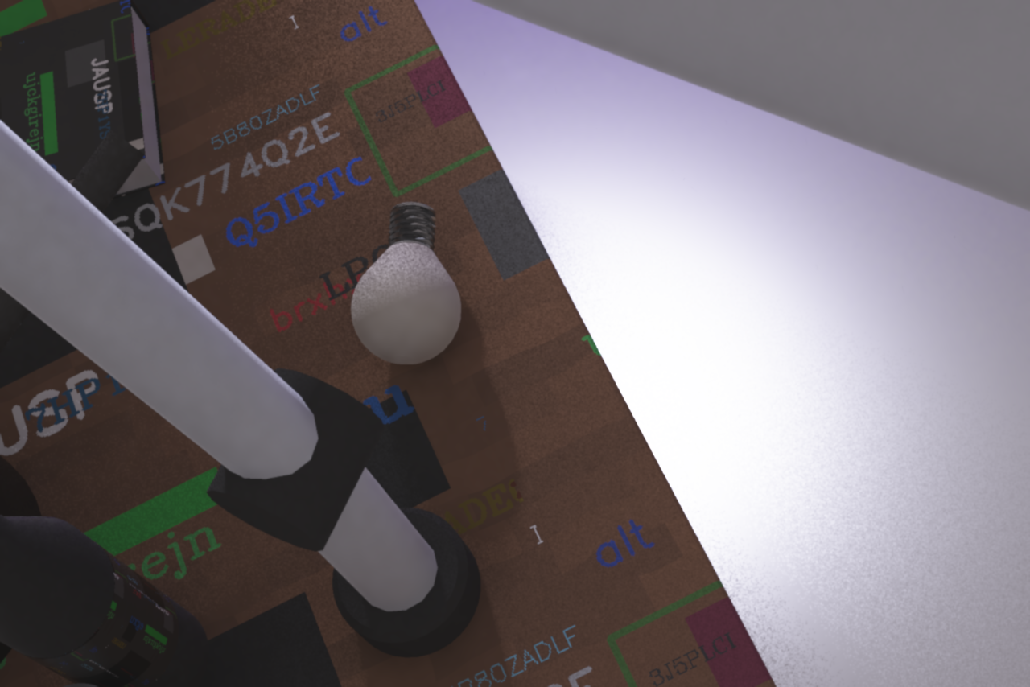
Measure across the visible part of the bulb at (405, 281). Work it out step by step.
Physical size ≈ 5.2 cm
Endpoints: (371, 266), (460, 307)
Apparent size = √((460 − 371)² + (307 − 266)²) = 98 px
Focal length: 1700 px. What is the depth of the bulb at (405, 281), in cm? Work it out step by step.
Distance = focal length × physical size / apparent size = 1700 × 5.2 / 98 = 90.2 cm
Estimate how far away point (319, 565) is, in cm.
88.9
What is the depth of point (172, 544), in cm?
91.3
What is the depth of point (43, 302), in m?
0.57
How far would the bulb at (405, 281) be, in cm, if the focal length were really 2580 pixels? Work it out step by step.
Distance = focal length × physical size / apparent size = 2580 × 5.2 / 98 = 136.9 cm
